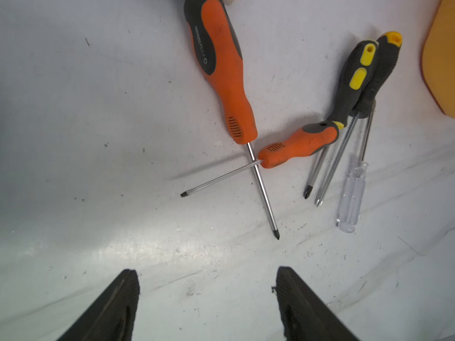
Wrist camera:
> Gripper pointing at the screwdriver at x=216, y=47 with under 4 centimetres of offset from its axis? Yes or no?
No.
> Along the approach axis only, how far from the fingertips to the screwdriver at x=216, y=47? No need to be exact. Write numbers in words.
Eight centimetres.
